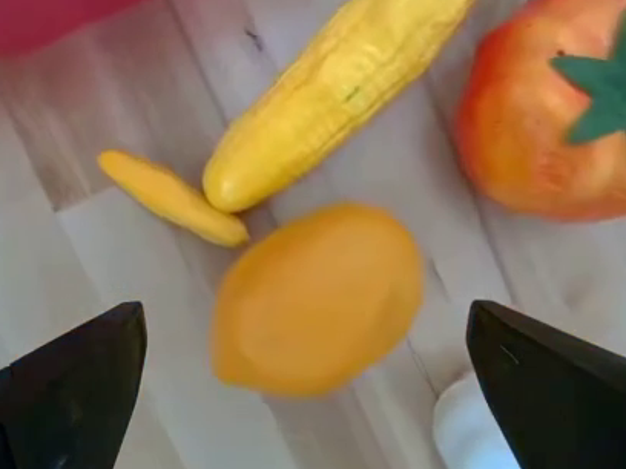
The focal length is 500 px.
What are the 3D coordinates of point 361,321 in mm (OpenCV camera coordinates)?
(14, 27, 157)

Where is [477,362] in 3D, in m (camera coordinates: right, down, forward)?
(0.034, 0.026, 0.106)

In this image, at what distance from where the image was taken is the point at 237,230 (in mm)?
189

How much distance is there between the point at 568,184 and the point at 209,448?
16.6 cm

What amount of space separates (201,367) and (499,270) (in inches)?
5.09

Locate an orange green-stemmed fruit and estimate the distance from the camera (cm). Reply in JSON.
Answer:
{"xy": [586, 92], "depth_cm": 15.4}

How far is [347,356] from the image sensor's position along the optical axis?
0.518 feet

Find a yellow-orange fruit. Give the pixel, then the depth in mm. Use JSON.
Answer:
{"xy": [318, 295], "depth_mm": 154}

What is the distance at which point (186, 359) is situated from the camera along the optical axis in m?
0.20

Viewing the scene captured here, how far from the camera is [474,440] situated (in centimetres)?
17.6

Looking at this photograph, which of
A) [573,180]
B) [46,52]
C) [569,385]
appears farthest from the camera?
[46,52]

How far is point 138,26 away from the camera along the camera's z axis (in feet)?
0.63

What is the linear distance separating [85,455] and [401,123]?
169 mm

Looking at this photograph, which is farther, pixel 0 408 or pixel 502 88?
pixel 502 88

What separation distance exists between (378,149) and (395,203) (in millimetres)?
23

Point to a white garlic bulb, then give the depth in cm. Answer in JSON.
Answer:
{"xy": [477, 452], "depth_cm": 17.4}

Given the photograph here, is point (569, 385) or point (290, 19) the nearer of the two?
point (569, 385)

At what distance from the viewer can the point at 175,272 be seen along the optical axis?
0.652 ft

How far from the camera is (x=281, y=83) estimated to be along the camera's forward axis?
0.574ft

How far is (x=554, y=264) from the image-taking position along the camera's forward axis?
21.7 cm
